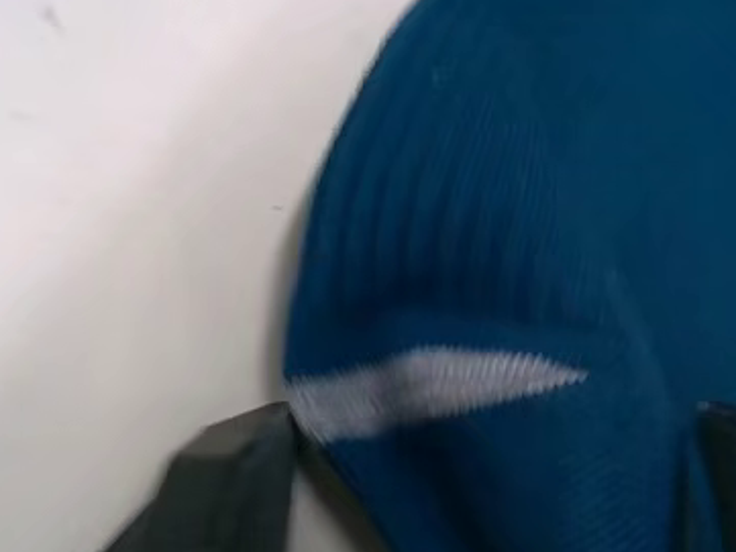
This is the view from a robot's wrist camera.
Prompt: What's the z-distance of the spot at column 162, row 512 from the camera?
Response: 6.9 centimeters

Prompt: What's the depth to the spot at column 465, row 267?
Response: 9.2 centimeters

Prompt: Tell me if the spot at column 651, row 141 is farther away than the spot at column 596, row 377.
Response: Yes

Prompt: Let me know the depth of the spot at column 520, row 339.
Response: 8.8 centimeters

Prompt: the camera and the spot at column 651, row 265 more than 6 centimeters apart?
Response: Yes

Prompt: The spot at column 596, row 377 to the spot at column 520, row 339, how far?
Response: 0.9 centimeters

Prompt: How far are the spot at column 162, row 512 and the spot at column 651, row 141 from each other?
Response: 8.7 centimeters

